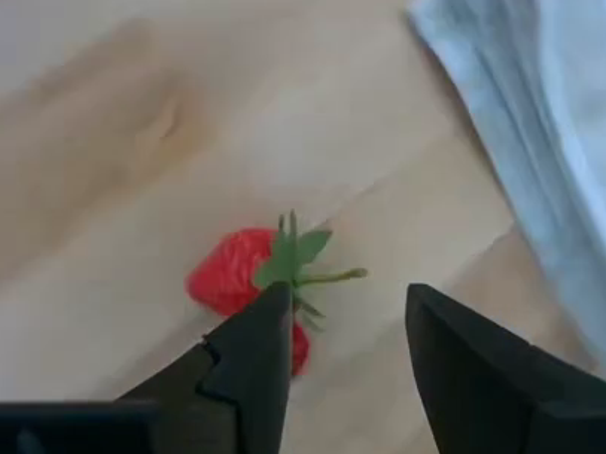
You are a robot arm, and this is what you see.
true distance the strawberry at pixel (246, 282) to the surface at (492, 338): 3.8 inches
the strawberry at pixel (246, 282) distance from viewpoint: 6.3 inches
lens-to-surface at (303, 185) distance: 6.5 inches
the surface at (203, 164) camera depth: 6.2 inches
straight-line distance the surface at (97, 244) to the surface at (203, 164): 1.7 inches
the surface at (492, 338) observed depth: 3.0 inches
